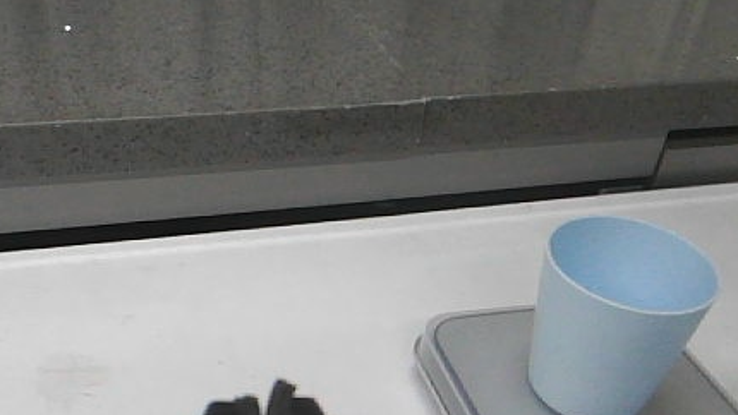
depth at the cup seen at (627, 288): 16.3 inches.
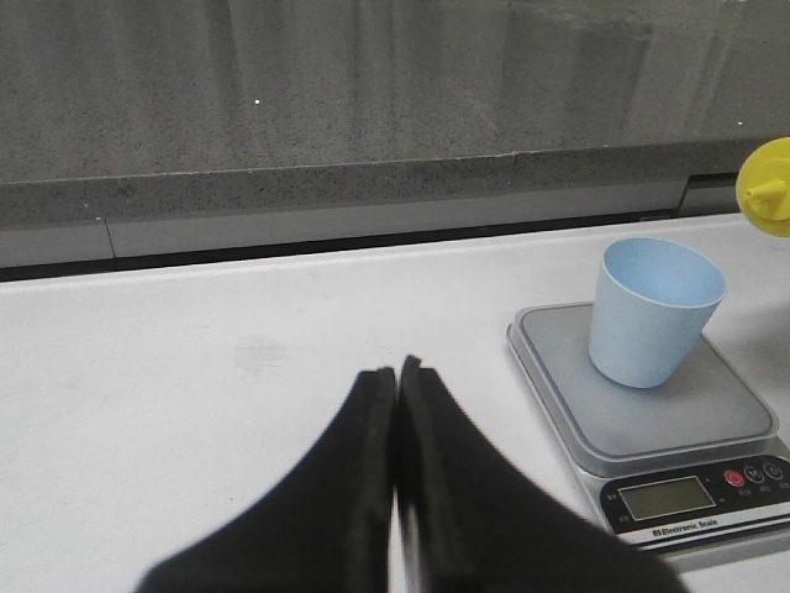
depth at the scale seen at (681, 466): 15.3 inches.
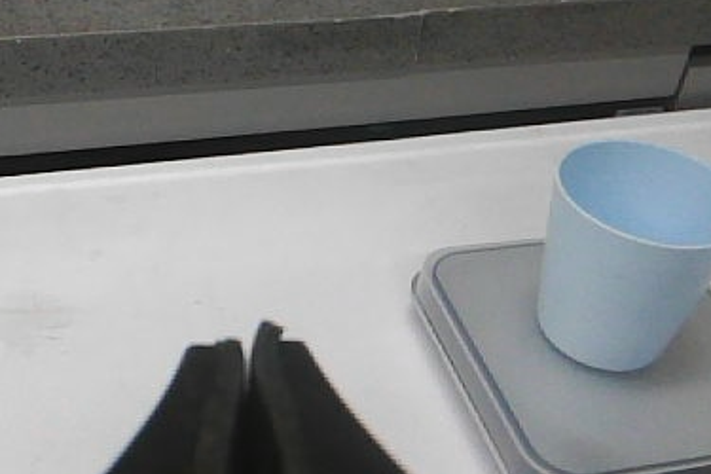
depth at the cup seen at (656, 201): 16.2 inches.
